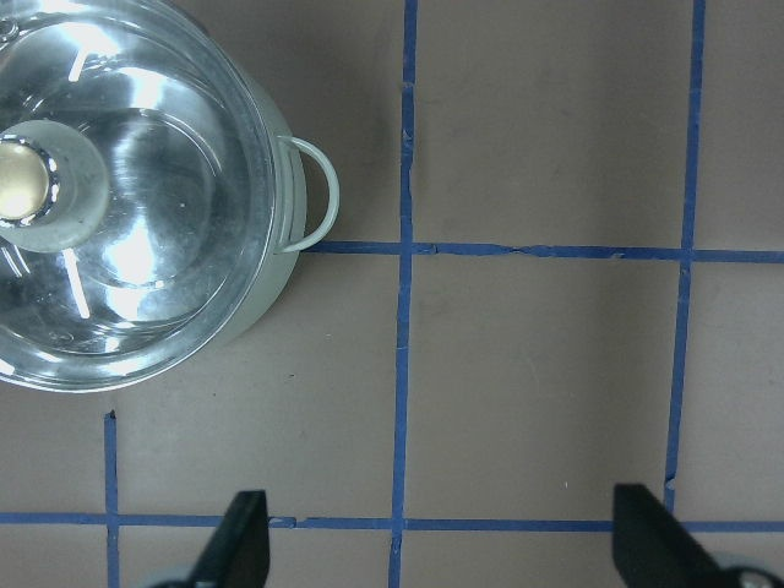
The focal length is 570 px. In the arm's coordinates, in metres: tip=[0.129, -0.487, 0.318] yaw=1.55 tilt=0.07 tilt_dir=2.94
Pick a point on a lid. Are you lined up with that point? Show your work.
Lid: at (137, 184)
Going straight down, the gripper lands at: (405, 354)
Offset right in the picture ~ -0.178 m
Offset up in the picture ~ 0.128 m
Picture right, in the arm's axes = (cos(yaw), sin(yaw)) = (cos(1.55), sin(1.55)) = (0.021, 1.000)
Picture up, in the arm's axes = (-sin(yaw), cos(yaw)) = (-1.000, 0.021)
Move = offset right * picture right + offset up * picture up = -0.178 * (0.021, 1.000) + 0.128 * (-1.000, 0.021) = (-0.132, -0.175) m
New position = tip + move = (0.129, -0.487) + (-0.132, -0.175) = (-0.003, -0.662) m
Length of the move = sqrt((-0.132)**2 + (-0.175)**2) = 0.219 m
Lined up (within 0.02 m)? 0.219 >= 0.02, so no
